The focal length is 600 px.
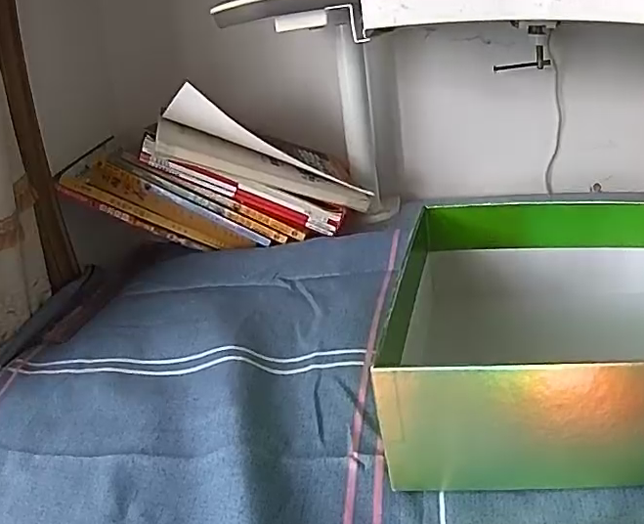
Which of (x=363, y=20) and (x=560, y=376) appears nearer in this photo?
(x=560, y=376)

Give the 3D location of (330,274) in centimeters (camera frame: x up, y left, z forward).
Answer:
(-1.0, -0.8, 52.1)

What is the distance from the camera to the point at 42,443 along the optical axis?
1.247 ft

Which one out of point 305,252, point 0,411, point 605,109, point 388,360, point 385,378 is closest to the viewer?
point 385,378

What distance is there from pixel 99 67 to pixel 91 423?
1.575 feet

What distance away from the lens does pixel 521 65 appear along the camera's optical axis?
58.6 cm

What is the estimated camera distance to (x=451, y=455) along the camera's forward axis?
25.5cm

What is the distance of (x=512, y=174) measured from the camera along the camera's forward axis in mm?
685

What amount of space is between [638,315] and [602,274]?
1.70 inches

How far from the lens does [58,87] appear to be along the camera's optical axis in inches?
24.05

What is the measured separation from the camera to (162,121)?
1.792 feet

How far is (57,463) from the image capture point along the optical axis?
354 millimetres

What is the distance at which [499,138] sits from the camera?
2.196 ft

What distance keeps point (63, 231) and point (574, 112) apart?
570mm

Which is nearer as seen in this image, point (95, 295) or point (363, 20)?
point (363, 20)

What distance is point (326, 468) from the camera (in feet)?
0.99

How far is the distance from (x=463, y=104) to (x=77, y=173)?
1.414 feet

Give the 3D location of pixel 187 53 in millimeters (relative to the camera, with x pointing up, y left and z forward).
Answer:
(256, 172, 694)

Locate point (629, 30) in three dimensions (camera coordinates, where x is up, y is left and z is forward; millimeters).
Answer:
(276, -320, 577)

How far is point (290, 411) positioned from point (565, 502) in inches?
6.82

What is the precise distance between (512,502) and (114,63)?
27.12 inches

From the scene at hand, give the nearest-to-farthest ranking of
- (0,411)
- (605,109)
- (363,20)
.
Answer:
(363,20) → (0,411) → (605,109)

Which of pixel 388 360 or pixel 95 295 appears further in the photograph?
pixel 95 295
